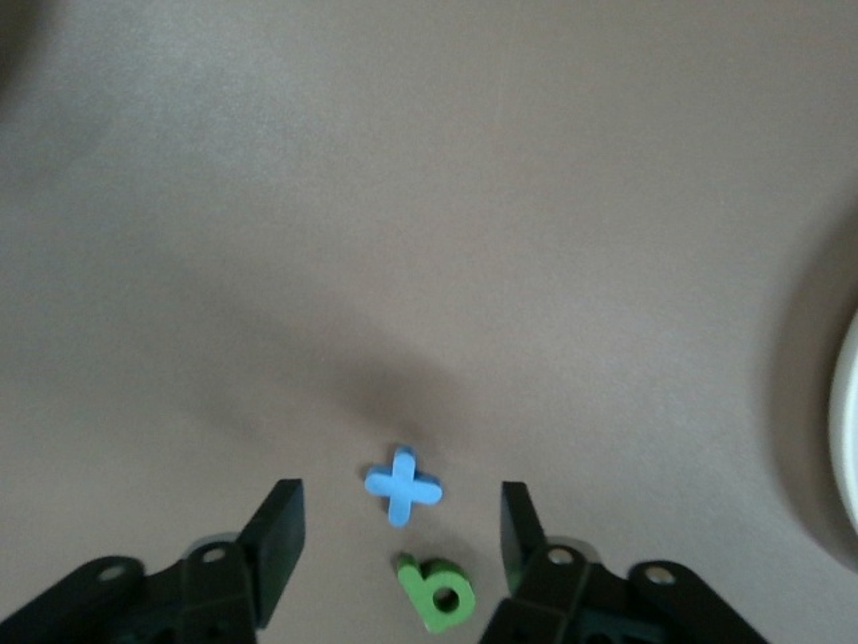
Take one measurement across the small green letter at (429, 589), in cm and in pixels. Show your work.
Actual size ≈ 2.4 cm
Endpoints: (411, 600), (463, 570)
Size in pixels = sqrt((463 - 411)^2 + (600 - 570)^2) = 60 px
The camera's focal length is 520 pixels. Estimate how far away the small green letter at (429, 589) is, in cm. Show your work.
Depth = focal length * actual size / size in pixels = 520 * 2.4 / 60 = 20.8 cm
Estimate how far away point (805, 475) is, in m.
0.213
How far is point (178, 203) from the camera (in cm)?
19.2
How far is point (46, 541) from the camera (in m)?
0.206
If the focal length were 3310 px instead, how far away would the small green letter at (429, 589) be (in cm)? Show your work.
Depth = focal length * actual size / size in pixels = 3310 * 2.4 / 60 = 132.4 cm
